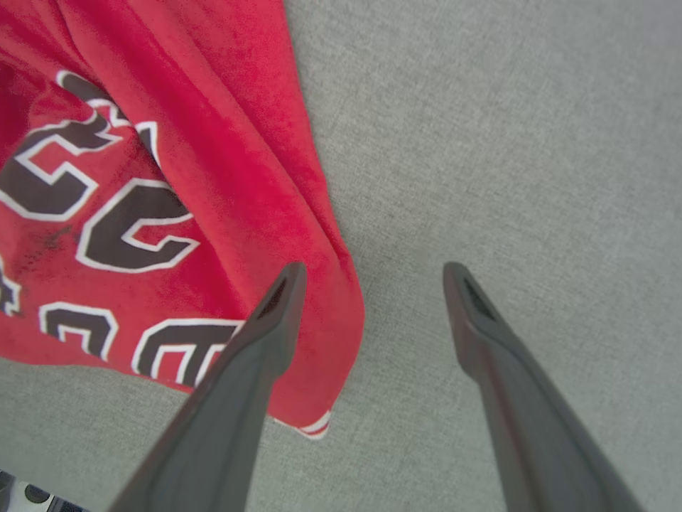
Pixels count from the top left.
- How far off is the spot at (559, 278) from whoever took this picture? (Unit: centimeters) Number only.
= 18.3
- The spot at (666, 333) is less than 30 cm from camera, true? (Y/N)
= Y
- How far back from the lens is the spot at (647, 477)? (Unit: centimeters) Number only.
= 19.7
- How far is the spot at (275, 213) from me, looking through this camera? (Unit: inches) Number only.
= 6.2
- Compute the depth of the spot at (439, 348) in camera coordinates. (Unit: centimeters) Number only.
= 18.2
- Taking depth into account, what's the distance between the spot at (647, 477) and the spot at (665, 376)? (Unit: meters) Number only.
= 0.068
